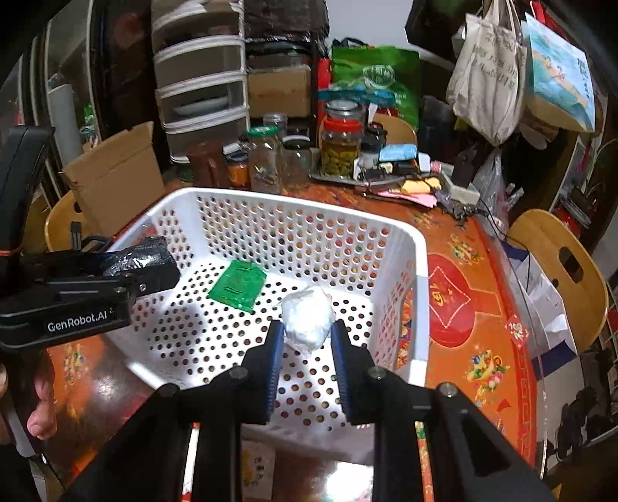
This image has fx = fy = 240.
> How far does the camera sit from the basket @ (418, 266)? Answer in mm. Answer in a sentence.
From the viewpoint of this photo, the basket @ (418, 266) is 178mm away.
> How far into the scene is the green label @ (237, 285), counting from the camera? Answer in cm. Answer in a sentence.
The camera is separated from the green label @ (237, 285) by 29.5cm.
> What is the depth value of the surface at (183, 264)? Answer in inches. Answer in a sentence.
Relative to the camera, the surface at (183, 264) sits at a depth of 12.2in.
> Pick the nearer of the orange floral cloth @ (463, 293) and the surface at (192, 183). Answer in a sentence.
Between the orange floral cloth @ (463, 293) and the surface at (192, 183), the one that comes first in depth is the orange floral cloth @ (463, 293).
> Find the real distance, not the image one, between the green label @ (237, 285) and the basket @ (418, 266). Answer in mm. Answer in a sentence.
The distance separating the green label @ (237, 285) and the basket @ (418, 266) is roughly 215mm.
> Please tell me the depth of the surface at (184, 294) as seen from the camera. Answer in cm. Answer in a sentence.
From the viewpoint of this photo, the surface at (184, 294) is 29.5cm away.
